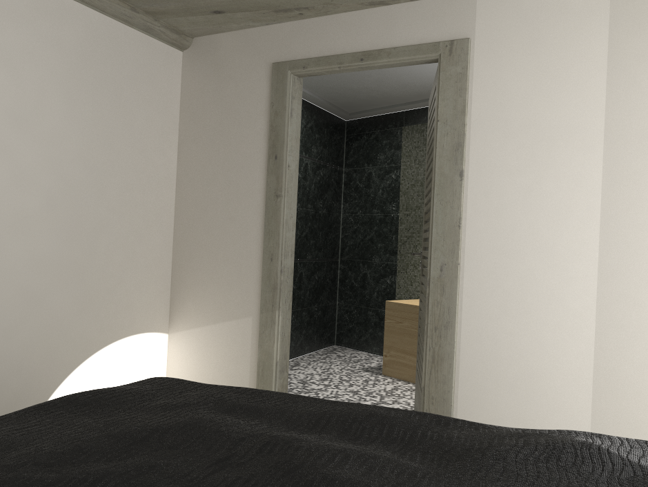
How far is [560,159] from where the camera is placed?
10.4ft

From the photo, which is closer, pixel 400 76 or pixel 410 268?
pixel 400 76

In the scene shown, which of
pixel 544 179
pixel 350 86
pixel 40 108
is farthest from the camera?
pixel 350 86

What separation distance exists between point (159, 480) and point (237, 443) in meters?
0.25

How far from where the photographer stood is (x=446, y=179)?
3.48m

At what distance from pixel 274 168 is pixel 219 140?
59 centimetres

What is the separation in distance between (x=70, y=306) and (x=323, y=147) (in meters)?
3.70

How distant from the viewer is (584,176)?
10.3 ft

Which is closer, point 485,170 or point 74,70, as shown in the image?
point 485,170

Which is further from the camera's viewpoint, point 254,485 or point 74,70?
point 74,70

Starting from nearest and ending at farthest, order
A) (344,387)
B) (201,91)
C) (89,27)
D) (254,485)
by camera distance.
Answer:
1. (254,485)
2. (89,27)
3. (201,91)
4. (344,387)

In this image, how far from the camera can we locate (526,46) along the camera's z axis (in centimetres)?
328

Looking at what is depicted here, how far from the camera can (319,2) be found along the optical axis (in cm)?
384

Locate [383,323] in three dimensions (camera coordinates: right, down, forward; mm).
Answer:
(680, 917, 6890)

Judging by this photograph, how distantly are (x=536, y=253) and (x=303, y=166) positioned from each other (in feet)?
12.5

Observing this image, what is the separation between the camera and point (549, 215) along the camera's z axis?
10.5 ft

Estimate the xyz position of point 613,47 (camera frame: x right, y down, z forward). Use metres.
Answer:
(1.55, -1.06, 3.07)

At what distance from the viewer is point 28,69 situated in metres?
3.72

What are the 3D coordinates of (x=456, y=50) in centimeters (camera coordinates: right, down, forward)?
(78, -114, 346)

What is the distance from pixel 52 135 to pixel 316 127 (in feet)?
11.2

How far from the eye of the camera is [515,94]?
3303mm

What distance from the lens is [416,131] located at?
21.6 ft

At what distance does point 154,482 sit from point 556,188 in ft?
8.60
